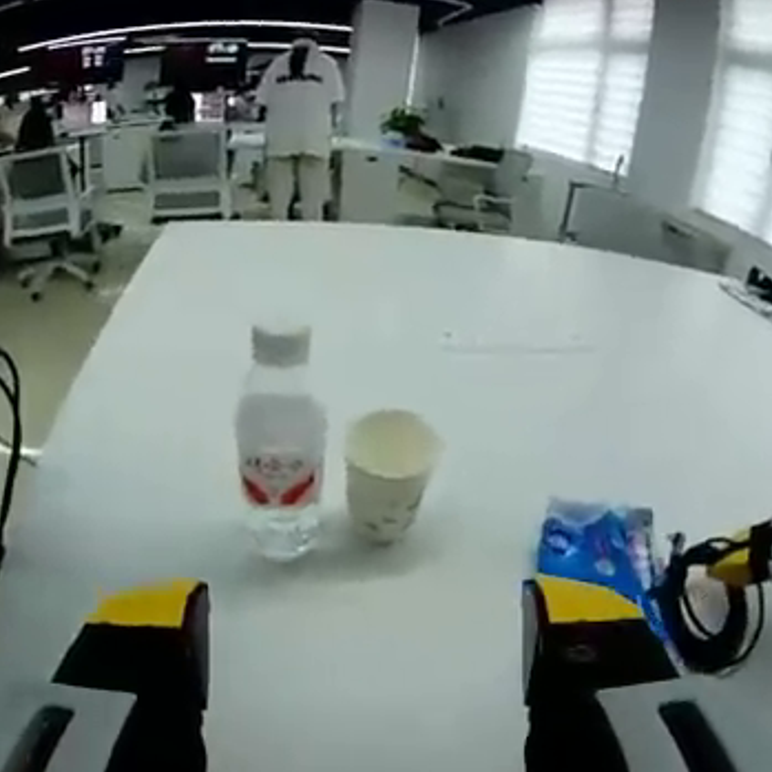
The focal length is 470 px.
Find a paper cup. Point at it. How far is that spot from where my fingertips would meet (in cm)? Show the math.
Where the fingertips would meet: pixel (356, 561), depth ≈ 12.4 cm
Paper cup: pixel (390, 474), depth ≈ 29.4 cm
Forward = object depth − fingertip depth = 29.4 − 12.4 = 17.0 cm
Right of the fingertips ≈ 1.9 cm
Down from the fingertips ≈ 0.9 cm
Straight-line distance = √(forward² + right² + down²) = √(17.0² + 1.9² + 0.9²) = 17.1 cm
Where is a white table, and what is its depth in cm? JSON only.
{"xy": [571, 328], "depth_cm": 73.3}
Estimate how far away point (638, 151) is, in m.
2.820
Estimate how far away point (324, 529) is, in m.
0.348
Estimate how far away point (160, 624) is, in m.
0.083
